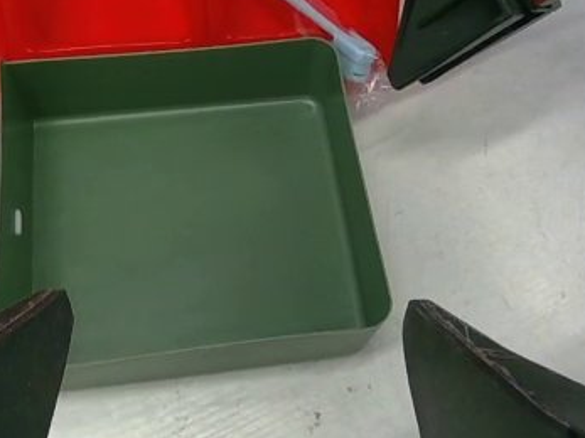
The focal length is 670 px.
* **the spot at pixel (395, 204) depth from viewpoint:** 424 mm
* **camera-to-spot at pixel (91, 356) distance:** 367 mm
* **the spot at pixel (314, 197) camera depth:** 419 mm
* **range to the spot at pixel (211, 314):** 383 mm
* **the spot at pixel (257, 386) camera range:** 367 mm
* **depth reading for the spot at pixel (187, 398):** 362 mm
